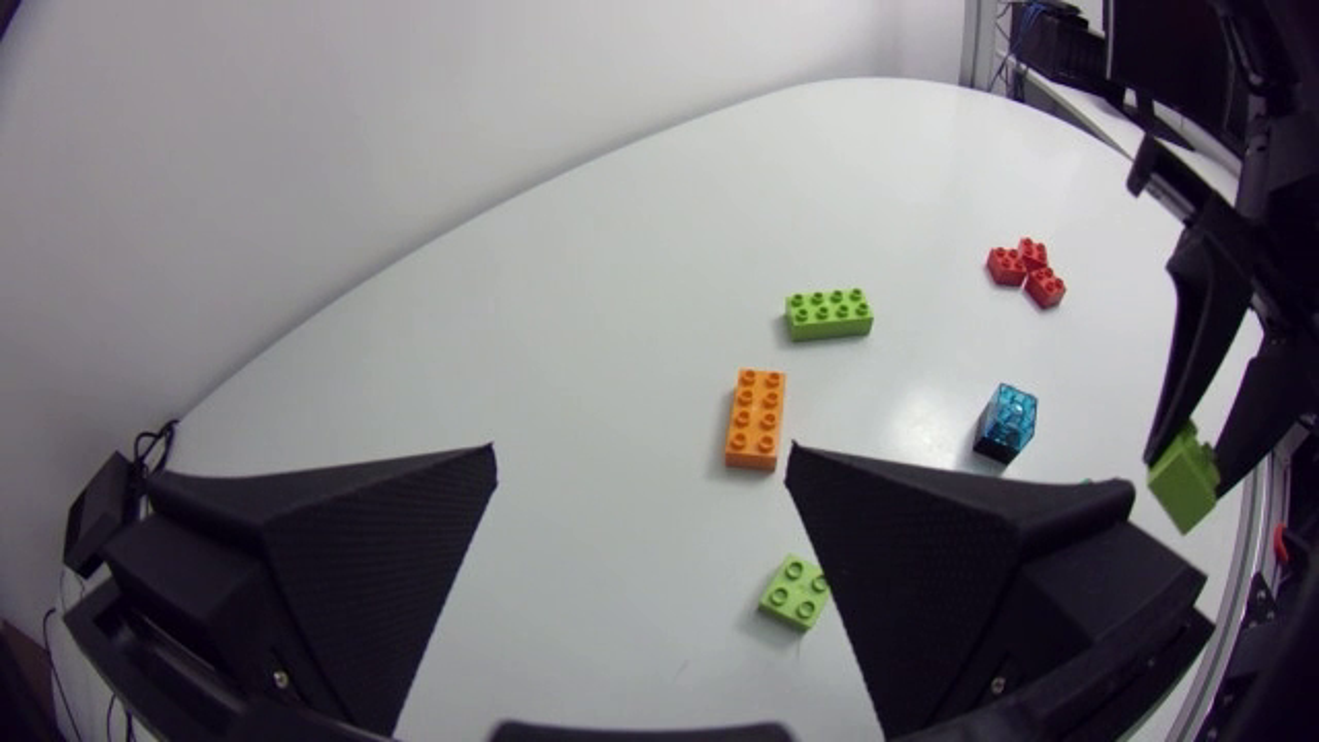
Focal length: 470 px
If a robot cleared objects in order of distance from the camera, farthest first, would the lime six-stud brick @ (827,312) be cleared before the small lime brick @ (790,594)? yes
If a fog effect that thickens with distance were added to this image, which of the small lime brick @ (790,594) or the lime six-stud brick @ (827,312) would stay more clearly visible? the small lime brick
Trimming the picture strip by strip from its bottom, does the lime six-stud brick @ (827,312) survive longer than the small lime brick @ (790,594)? yes
